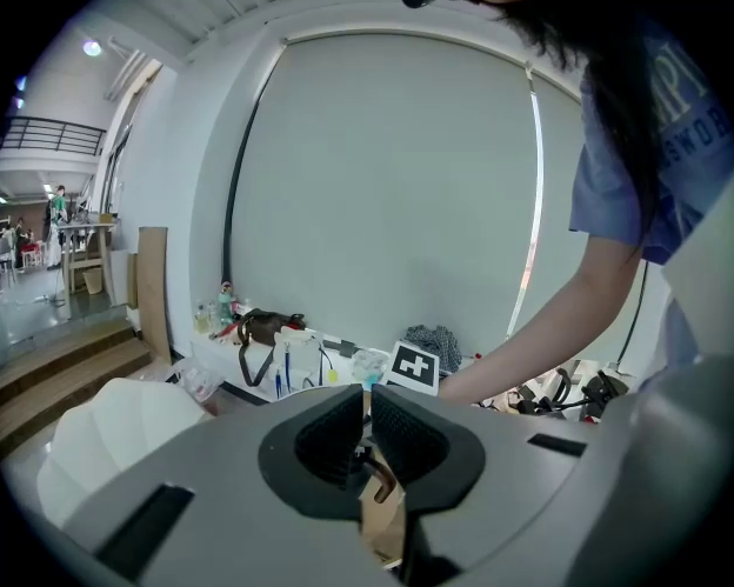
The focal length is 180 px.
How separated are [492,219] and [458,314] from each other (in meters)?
0.489

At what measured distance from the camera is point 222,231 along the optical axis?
0.890 m

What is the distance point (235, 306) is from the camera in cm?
100.4

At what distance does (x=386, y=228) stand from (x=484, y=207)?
478 millimetres

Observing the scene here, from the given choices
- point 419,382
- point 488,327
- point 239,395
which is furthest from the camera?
point 239,395

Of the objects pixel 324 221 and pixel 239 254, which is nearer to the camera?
pixel 324 221

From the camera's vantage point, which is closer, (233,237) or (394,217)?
(394,217)

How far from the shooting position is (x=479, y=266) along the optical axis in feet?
2.471

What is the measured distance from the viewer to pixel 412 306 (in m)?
0.839

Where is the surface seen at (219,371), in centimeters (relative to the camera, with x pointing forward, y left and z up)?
(74.5, 79.1, -41.4)

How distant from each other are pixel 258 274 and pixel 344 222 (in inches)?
23.51

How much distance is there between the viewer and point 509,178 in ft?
2.110

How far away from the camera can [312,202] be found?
2.684ft

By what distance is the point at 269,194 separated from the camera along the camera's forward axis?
844mm

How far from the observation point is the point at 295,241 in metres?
0.874

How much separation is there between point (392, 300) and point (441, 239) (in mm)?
369

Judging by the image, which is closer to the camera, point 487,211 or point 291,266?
point 487,211

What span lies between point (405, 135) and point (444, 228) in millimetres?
498

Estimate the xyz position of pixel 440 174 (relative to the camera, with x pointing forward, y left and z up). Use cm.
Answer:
(70.0, -33.8, 55.1)

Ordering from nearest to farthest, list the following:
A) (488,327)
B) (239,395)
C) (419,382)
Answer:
(419,382) → (488,327) → (239,395)

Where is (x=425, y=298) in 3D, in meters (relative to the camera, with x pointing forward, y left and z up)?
(0.821, -0.277, -0.022)

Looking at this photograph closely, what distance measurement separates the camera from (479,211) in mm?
705

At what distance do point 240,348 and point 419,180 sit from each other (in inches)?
48.38
